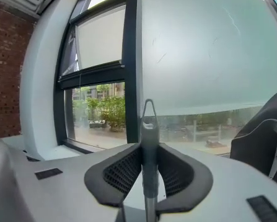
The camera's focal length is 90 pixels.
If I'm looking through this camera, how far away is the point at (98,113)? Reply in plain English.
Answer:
From the viewpoint of this photo, the point at (98,113) is 83.5 centimetres away.
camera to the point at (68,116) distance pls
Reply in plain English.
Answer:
The camera is separated from the point at (68,116) by 100.2 centimetres.
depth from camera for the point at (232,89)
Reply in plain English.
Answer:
Along the camera's viewing axis, the point at (232,89) is 41.9 centimetres out.
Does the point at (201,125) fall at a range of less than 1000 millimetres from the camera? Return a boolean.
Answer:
true
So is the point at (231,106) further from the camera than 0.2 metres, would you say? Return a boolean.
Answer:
true
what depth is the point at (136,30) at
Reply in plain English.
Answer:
The depth of the point at (136,30) is 49.1 centimetres.
